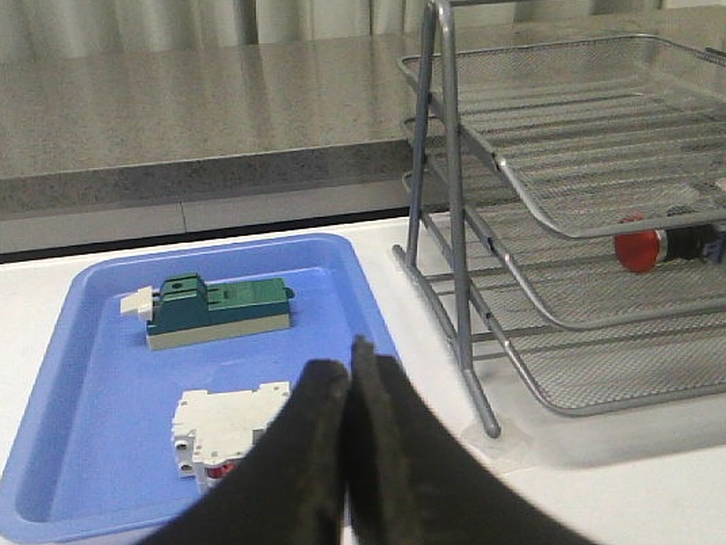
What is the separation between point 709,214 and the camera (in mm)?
388

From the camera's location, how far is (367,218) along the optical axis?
0.745 metres

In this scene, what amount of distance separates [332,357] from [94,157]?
350 mm

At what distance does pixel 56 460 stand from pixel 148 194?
0.318 metres

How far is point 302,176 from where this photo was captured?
2.306 ft

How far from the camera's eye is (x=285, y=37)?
1141 millimetres

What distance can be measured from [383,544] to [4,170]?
711mm

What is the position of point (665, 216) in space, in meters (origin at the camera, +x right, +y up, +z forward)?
(0.175, 0.033, 0.392)

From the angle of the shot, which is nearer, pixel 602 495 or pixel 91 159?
pixel 602 495

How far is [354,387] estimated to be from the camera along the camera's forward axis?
0.334ft

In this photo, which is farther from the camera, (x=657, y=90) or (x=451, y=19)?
(x=657, y=90)

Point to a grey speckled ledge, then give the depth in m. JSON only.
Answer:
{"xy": [159, 128], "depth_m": 0.763}

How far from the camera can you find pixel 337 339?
55.5 cm

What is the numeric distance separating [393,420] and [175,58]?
1.089 metres

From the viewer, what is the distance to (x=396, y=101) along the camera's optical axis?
32.29 inches

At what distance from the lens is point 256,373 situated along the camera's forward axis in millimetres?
520

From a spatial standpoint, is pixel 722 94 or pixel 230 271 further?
pixel 230 271

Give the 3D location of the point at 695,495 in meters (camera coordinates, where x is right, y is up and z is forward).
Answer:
(0.200, -0.134, 0.415)
